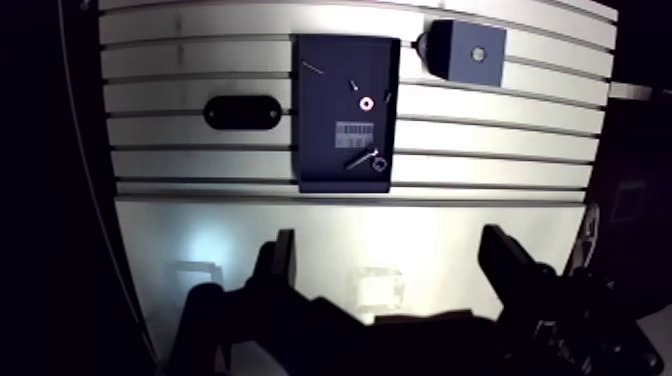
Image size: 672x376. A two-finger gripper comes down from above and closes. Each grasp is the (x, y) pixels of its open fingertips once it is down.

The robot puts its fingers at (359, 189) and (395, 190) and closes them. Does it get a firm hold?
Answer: No

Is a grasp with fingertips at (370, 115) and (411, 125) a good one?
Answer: No

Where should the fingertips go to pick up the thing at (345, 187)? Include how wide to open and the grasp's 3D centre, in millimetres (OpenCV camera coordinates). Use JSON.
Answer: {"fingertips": [[348, 145], [405, 150]], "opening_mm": 79, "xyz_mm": [76, -60, 513]}

